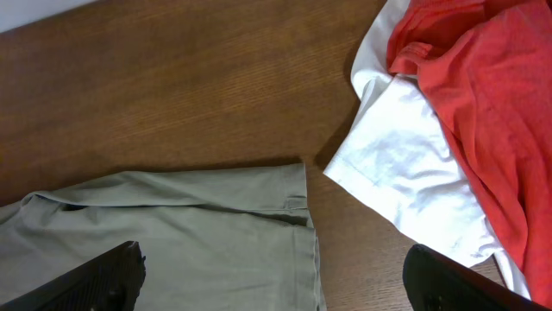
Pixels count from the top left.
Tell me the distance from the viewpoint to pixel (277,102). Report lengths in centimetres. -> Looks like 26.1 centimetres.
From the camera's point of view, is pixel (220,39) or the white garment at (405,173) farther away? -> Pixel (220,39), I'd say.
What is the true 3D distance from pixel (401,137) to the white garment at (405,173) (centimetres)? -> 3.0 centimetres or so.
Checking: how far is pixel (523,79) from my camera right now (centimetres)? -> That's 20.4 centimetres.
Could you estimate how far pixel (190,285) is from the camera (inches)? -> The camera is 10.6 inches from pixel (190,285).
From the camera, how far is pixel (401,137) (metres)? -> Approximately 0.234 metres.
